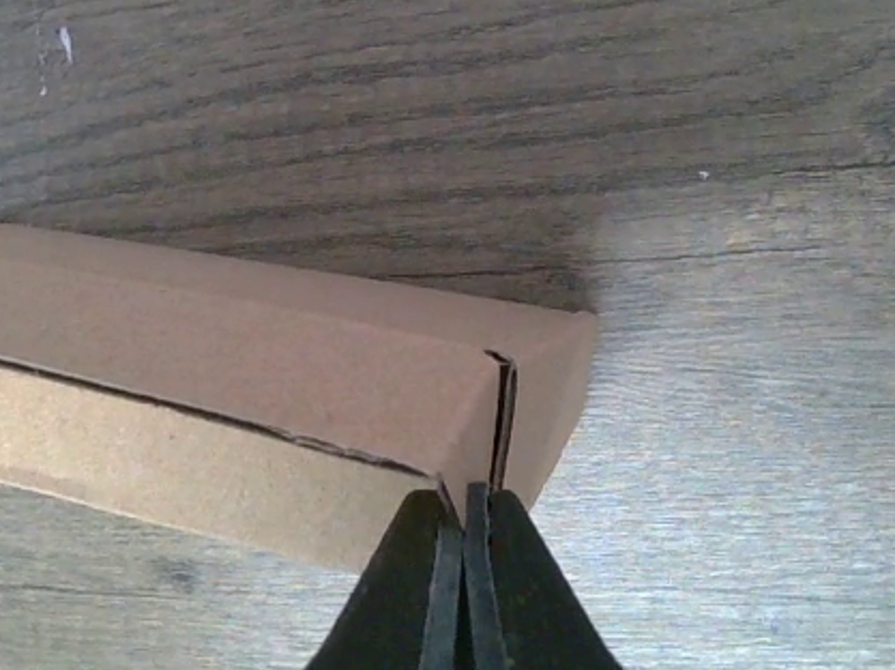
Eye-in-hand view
Question: Say how far the tool tip is from the paper box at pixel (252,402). Round it.
Answer: ~0.03 m

